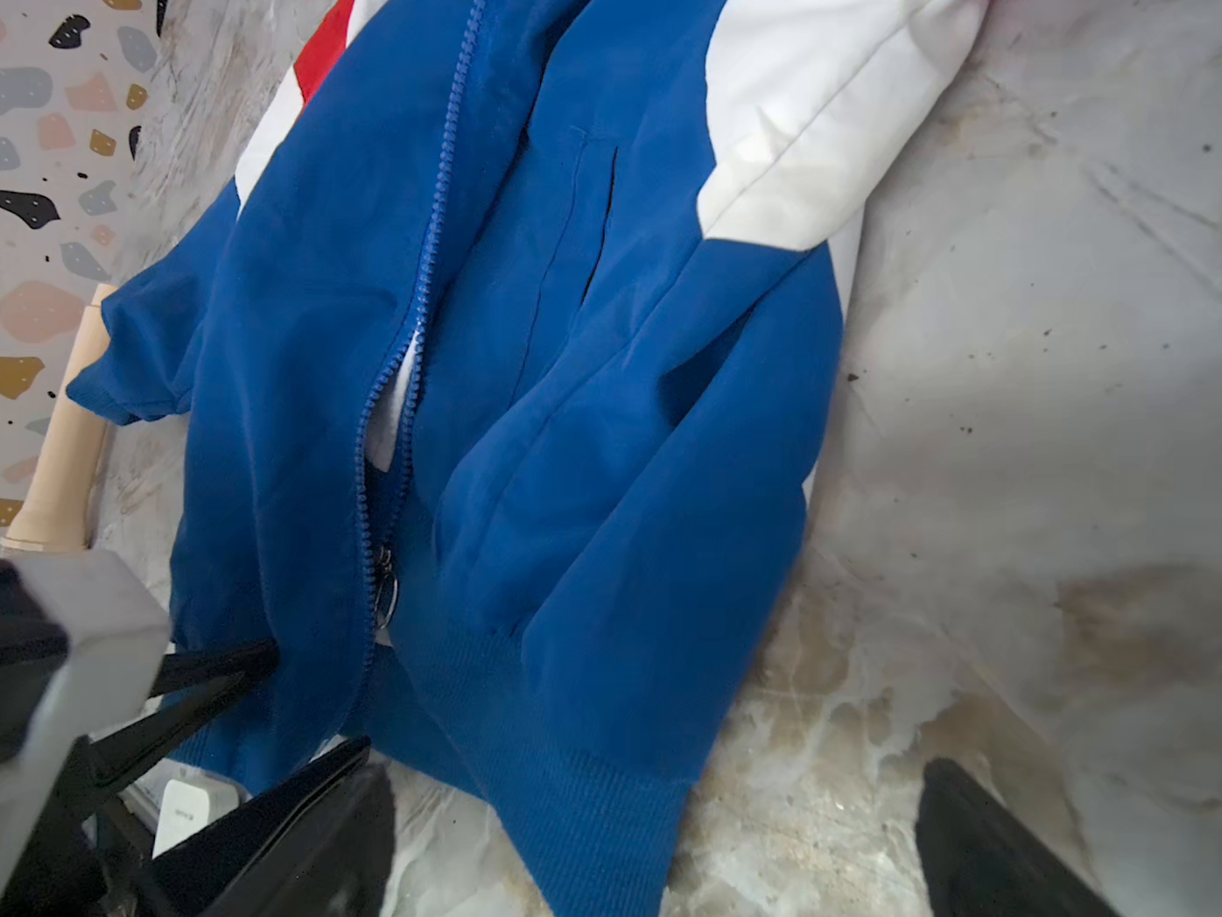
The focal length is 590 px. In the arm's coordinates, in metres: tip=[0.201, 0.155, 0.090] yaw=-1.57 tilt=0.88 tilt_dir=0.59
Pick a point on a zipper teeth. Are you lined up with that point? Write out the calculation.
Zipper teeth: pixel (433, 229)
Where the gripper would land if lowered straight down: (814, 715)
Error right in the picture ≈ -0.116 m
Error up in the picture ≈ 0.152 m
Picture right, in the arm's axes = (cos(yaw), sin(yaw)) = (cos(-1.57), sin(-1.57)) = (0.001, -1.000)
Picture up, in the arm's axes = (-sin(yaw), cos(yaw)) = (1.000, 0.001)
Move = error right × picture right + error up × picture up = -0.116 × (0.001, -1.000) + 0.152 × (1.000, 0.001) = (0.152, 0.116) m
Goal = tip + move = (0.201, 0.155) + (0.152, 0.116) = (0.353, 0.271) m
Distance to move = √(0.152² + 0.116²) = 0.191 m
Lined up (within 0.02 m)? 0.191 ≥ 0.02, so no
